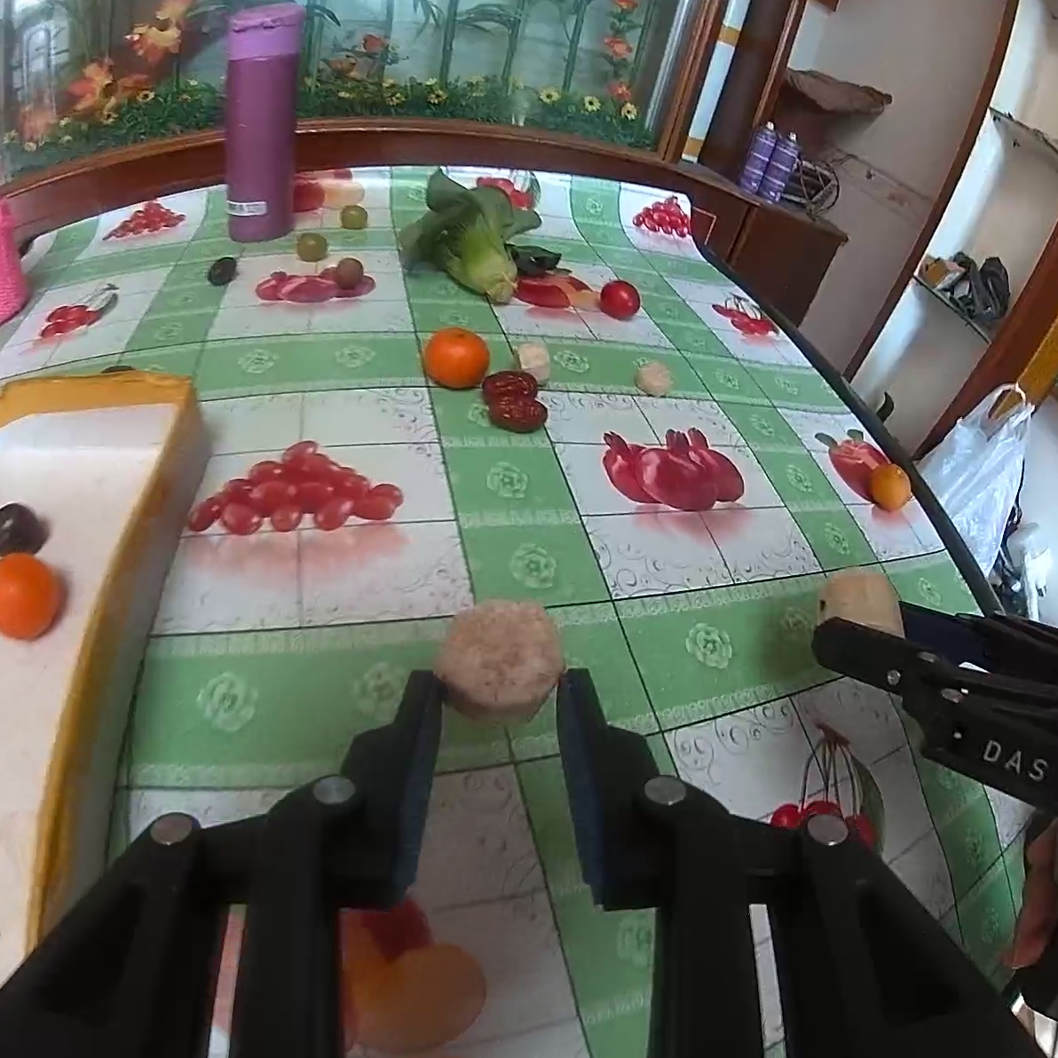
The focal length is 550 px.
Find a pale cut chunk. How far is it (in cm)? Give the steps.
Location: (499, 659)
Edges: (434, 659), (564, 659)
Size in pixels = 564 − 434 = 130 px
Physical size ≈ 3.0 cm
Depth = focal length × physical size ÷ size in pixels = 550 × 3.0 ÷ 130 = 12.7 cm
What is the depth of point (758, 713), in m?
0.201
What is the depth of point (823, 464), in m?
0.323
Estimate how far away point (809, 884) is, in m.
0.053
